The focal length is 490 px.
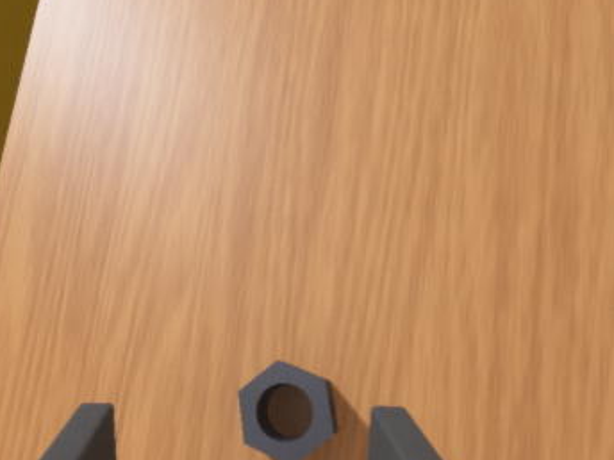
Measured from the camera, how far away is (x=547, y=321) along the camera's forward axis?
0.178m

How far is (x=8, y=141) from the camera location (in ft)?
0.808

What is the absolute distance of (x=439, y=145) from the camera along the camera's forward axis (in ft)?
0.673

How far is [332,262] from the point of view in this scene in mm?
197

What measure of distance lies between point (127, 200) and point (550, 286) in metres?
0.176

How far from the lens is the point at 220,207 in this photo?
21.3 cm

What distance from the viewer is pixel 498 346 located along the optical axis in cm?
17.8

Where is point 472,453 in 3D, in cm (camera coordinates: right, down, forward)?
(5.6, 7.8, 16.8)

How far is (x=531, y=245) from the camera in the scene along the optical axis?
0.615 ft

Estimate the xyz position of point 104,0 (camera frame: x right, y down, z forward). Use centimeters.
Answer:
(-10.9, -12.0, 26.2)

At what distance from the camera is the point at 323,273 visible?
196 mm
